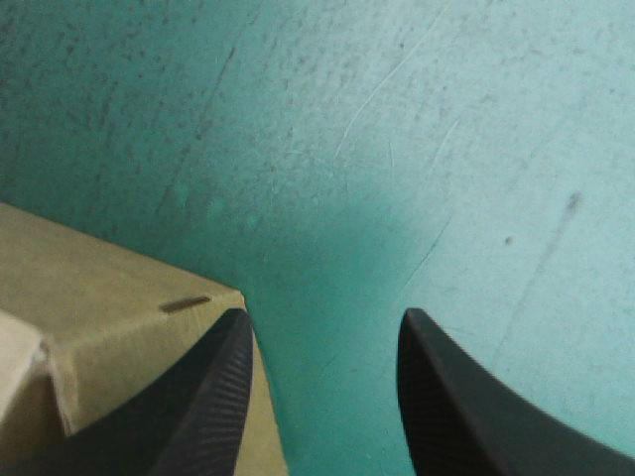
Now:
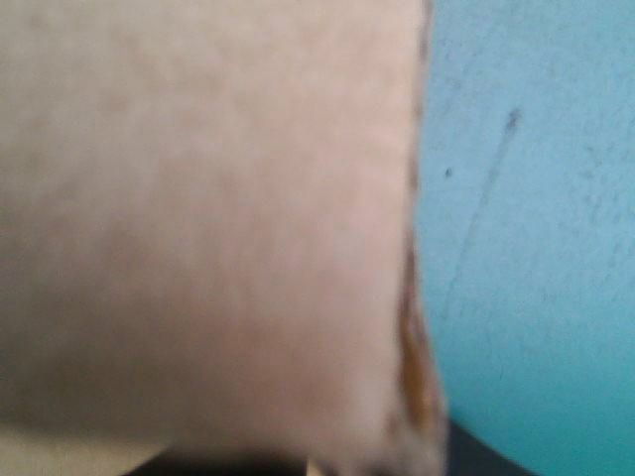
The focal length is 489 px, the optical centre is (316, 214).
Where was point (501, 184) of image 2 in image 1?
[557, 257]
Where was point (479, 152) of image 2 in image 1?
[540, 226]
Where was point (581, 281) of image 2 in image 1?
[627, 357]
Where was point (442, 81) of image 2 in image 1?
[511, 161]
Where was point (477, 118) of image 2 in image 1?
[540, 196]
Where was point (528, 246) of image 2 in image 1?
[578, 317]
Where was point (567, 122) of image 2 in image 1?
[624, 209]
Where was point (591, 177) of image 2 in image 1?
out of view
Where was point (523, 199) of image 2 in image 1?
[577, 274]
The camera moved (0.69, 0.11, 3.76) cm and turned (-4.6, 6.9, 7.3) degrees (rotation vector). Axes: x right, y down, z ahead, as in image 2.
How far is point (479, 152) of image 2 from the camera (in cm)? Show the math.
Match in image 1: (540, 226)
Lens distortion: small
With the camera's turn undone = (540, 226) rotated by (4.6, -6.9, -7.3) degrees = (470, 163)
Parallax in y = 163 − 152 = 11 px
Pixels from centre = 163 − 214 = -51 px
Depth = (focal length × move down − pixels from centre × move ahead) ÷ parallax = (489 × 0.11 − (-51) × 3.76) ÷ 11 = (53.79 − (-191.76)) ÷ 11 = 245.55 ÷ 11 = 22.3 cm
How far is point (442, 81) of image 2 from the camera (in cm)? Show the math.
Match in image 1: (511, 161)
Lens distortion: small
With the camera's turn undone = (511, 161) rotated by (4.6, -6.9, -7.3) degrees = (437, 104)
Parallax in y = 104 − 81 = 23 px
Pixels from centre = 104 − 214 = -110 px
Depth = (focal length × move down − pixels from centre × move ahead) ÷ parallax = (489 × 0.11 − (-110) × 3.76) ÷ 23 = (53.79 − (-413.6)) ÷ 23 = 467.39 ÷ 23 = 20.3 cm
